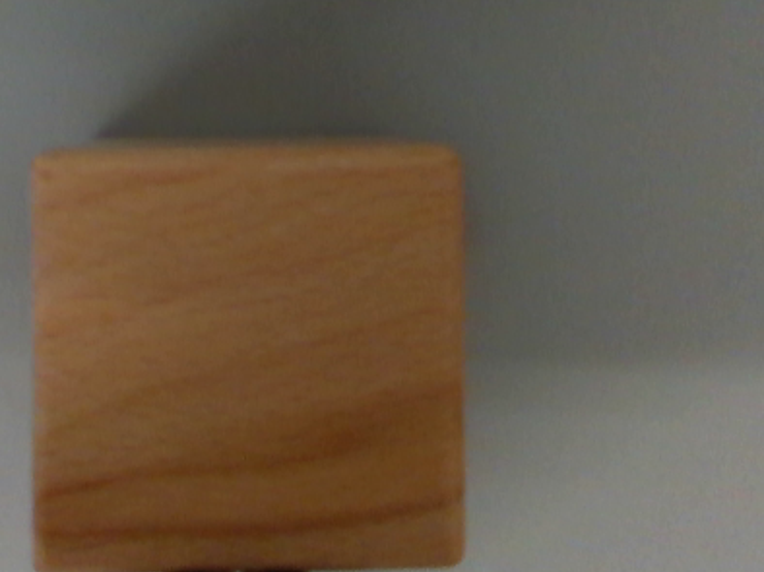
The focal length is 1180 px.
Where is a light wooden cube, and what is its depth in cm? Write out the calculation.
Pixel: (249, 355)
Edges: (33, 359), (462, 359)
Span in pixels = 462 − 33 = 429 px
Physical span ≈ 4.2 cm
Depth = focal length × physical span / span in pixels = 1180 × 4.2 / 429 = 11.6 cm
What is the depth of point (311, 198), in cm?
11.7
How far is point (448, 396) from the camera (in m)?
0.117
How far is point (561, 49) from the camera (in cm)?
15.8
